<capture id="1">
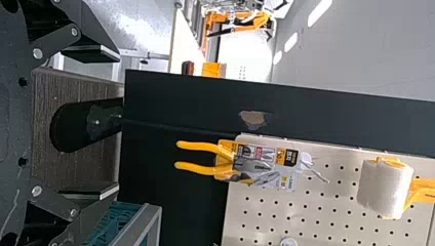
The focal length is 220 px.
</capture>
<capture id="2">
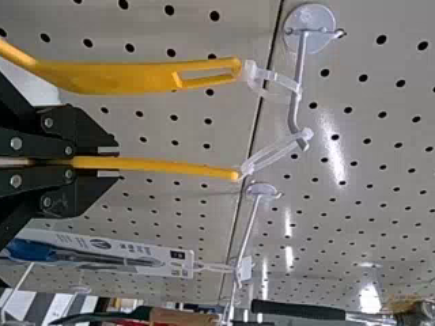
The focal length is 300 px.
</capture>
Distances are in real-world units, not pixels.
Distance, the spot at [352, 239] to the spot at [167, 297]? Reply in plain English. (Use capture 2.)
Around 39.8 cm.
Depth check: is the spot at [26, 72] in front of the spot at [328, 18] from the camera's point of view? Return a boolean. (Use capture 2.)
False
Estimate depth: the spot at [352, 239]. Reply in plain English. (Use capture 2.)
Approximately 37.0 cm.
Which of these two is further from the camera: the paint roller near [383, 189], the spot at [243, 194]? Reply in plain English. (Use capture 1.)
The spot at [243, 194] is further away.
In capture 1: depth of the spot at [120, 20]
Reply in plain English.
Roughly 182.5 cm.
